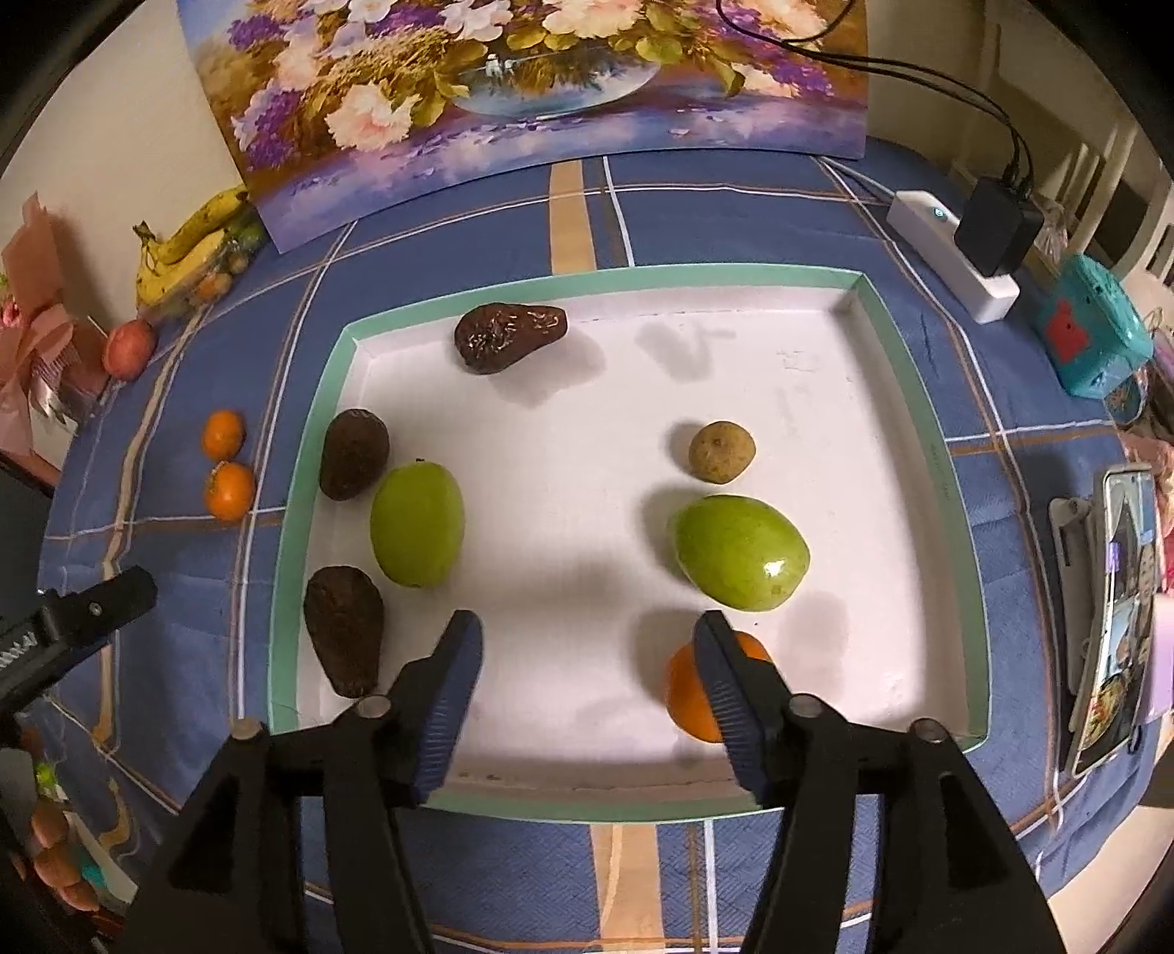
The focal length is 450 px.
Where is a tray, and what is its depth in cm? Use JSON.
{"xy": [564, 452], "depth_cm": 20.0}
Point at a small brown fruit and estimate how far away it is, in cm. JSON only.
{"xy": [723, 448], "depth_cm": 16.7}
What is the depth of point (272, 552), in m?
0.209
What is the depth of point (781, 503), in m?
0.178
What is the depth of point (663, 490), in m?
0.188
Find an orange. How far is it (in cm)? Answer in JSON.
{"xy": [230, 488], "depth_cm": 20.3}
